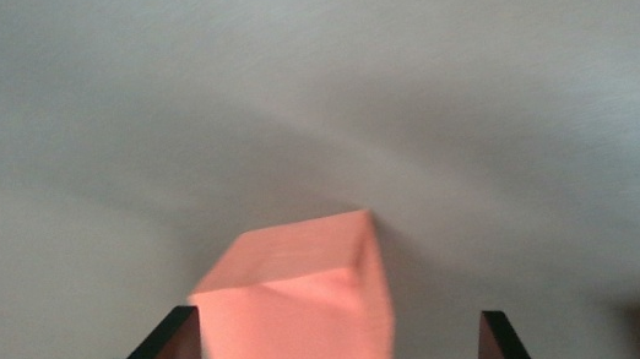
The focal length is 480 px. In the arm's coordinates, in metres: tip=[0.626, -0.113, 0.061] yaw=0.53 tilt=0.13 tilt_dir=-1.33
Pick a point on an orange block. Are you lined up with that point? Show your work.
Orange block: at (294, 304)
Going straight down, the gripper lands at: (342, 323)
Offset right in the image ≈ -0.017 m
Offset up in the image ≈ 0.008 m
Image right, in the arm's axes = (cos(yaw), sin(yaw)) = (cos(0.53), sin(0.53)) = (0.863, 0.506)
Image up, in the arm's axes = (-sin(yaw), cos(yaw)) = (-0.506, 0.863)
Move = offset right * image right + offset up * image up = -0.017 * (0.863, 0.506) + 0.008 * (-0.506, 0.863) = (-0.019, -0.002) m
Goal = tip + move = (0.626, -0.113) + (-0.019, -0.002) = (0.607, -0.115) m
Length of the move = sqrt((-0.019)^2 + (-0.002)^2) = 0.019 m
Lined up (within 0.02 m)? 0.019 < 0.02, so yes
